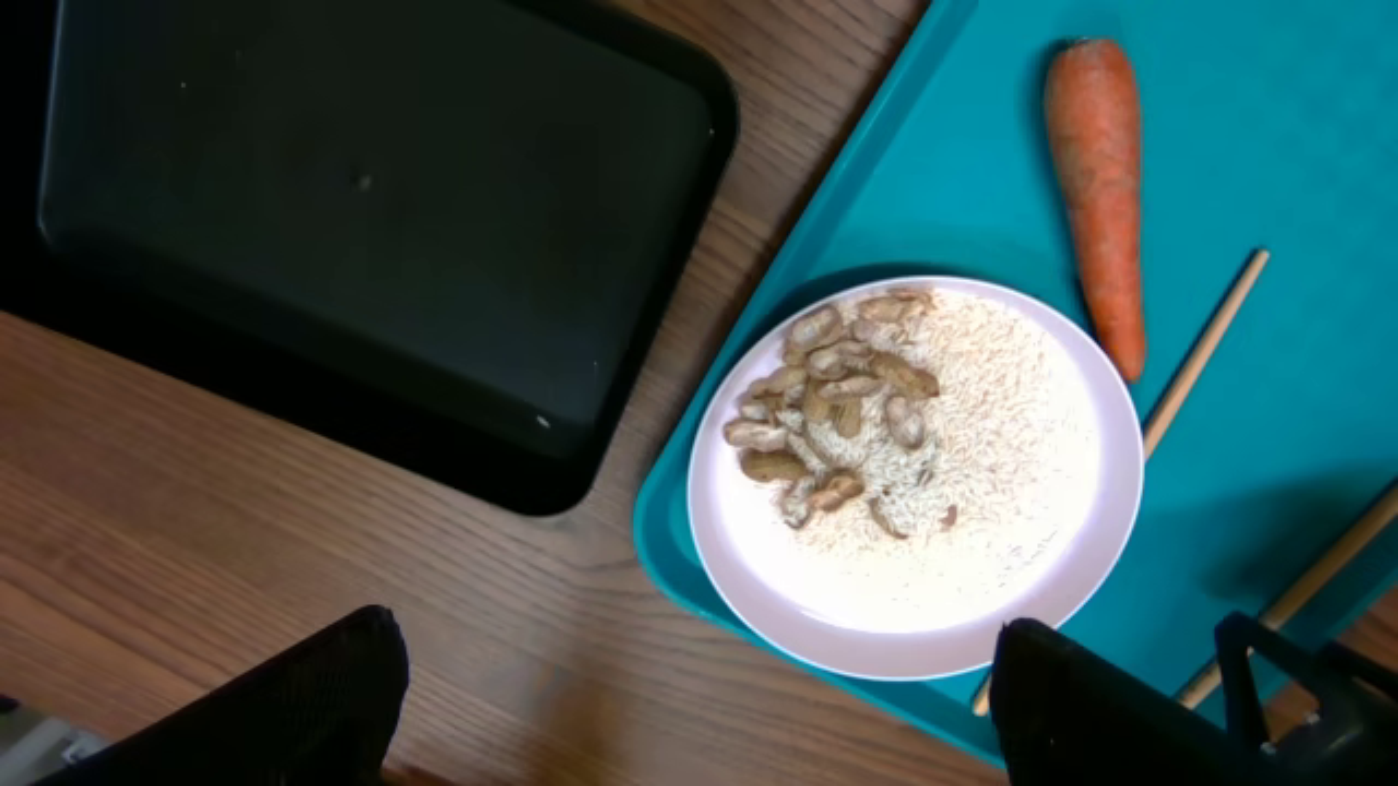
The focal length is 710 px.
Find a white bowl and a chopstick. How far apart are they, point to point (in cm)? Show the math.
White bowl: at (944, 651), depth: about 32.4 cm
Chopstick: at (1195, 361), depth: about 28.6 cm
Gap across the image: about 15.9 cm
Depth gap = 32.4 - 28.6 = 3.8 cm
Total distance = sqrt(gap across the image^2 + depth gap^2) = sqrt(15.9^2 + 3.8^2) = 16.3 cm
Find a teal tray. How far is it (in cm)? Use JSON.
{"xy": [1263, 73], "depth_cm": 25.4}
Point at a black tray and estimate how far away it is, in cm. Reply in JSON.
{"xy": [357, 197], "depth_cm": 28.5}
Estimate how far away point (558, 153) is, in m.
0.275
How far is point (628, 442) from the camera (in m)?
0.318
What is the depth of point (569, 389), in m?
0.308
